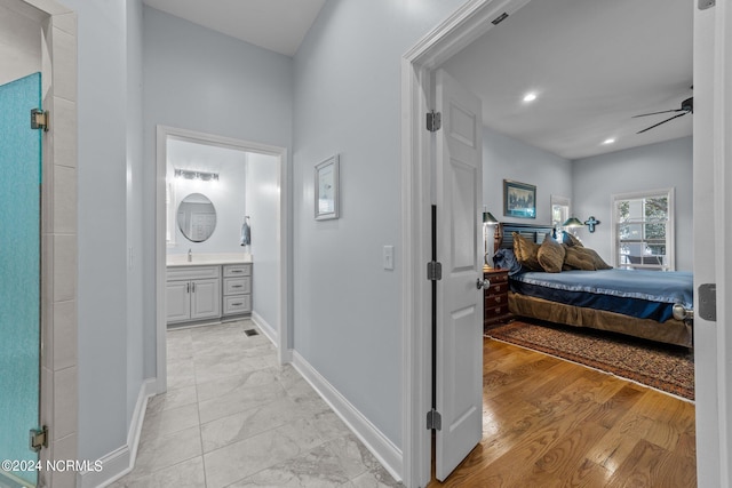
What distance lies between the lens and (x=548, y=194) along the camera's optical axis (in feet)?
18.4

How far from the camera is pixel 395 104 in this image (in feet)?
4.99

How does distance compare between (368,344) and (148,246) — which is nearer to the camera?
(368,344)

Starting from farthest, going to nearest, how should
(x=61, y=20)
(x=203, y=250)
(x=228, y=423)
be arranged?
(x=203, y=250) → (x=228, y=423) → (x=61, y=20)

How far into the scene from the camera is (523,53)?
2.69 metres

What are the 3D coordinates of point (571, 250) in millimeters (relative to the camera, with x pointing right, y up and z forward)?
(3285, -110, 4738)

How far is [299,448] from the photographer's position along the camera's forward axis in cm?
169

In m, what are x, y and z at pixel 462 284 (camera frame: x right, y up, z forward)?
(0.51, -0.21, 1.57)

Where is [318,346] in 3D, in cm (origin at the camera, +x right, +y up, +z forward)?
(-38, -83, 238)

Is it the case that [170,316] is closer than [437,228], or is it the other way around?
[437,228]

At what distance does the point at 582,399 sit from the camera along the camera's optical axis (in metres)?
2.19

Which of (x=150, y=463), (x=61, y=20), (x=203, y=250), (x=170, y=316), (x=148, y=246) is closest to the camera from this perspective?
(x=61, y=20)

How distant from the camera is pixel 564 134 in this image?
4.73 m

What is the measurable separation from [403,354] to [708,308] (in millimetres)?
1046

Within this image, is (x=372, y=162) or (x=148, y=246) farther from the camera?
(x=148, y=246)

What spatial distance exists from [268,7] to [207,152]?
2765 mm

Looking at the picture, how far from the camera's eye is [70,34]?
1.30m

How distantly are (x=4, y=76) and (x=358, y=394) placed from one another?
244cm

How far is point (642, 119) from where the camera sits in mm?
4176

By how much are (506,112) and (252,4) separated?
10.6ft

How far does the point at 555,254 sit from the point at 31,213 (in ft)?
17.3

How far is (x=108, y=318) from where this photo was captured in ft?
4.78

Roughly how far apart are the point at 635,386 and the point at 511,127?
11.7 ft
